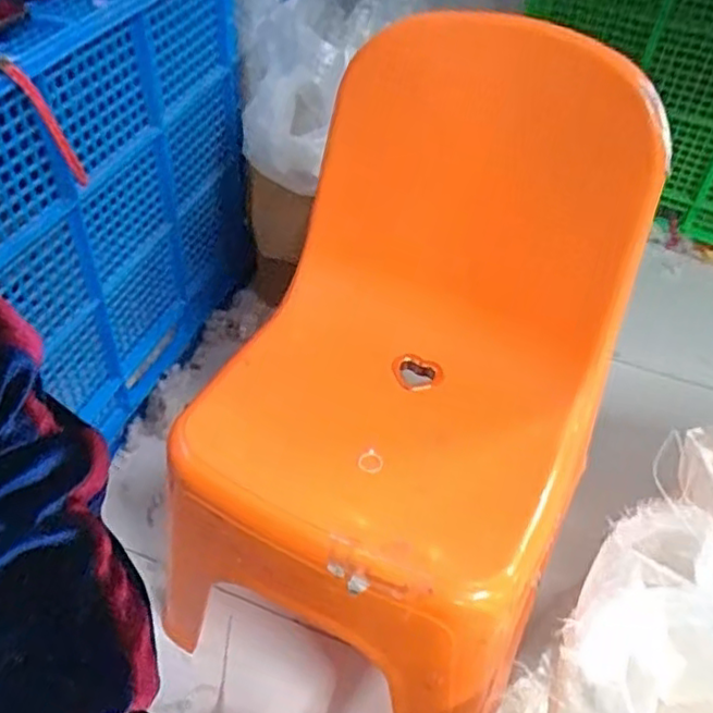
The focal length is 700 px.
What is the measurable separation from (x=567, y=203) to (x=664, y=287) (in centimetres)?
90.8

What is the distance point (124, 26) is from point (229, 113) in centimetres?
20.3

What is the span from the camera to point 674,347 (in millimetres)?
1422

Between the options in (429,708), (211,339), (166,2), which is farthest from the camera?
(211,339)

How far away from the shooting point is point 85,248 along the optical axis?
0.767 m

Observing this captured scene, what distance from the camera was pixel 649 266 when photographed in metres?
1.368

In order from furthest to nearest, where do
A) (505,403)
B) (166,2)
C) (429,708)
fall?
1. (166,2)
2. (505,403)
3. (429,708)

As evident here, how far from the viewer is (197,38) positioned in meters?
0.845

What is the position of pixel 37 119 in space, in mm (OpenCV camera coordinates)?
(-287, -214, 618)

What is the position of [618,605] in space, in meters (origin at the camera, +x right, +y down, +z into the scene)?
(0.213, 0.203, 0.584)

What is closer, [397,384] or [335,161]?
[335,161]

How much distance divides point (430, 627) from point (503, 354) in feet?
0.853

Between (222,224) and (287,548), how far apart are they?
58.5cm

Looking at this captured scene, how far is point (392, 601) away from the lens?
530 mm

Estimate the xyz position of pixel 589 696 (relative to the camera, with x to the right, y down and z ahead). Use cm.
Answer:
(15.9, 23.2, 49.0)

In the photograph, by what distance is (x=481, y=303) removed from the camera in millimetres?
656

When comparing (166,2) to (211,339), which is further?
(211,339)

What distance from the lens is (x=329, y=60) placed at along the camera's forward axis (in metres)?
0.782

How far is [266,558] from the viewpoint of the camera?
56.8 centimetres

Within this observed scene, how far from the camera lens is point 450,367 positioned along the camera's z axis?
27.26 inches

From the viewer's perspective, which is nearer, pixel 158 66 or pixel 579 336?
pixel 579 336

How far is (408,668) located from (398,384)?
261mm

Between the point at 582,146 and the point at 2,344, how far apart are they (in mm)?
421
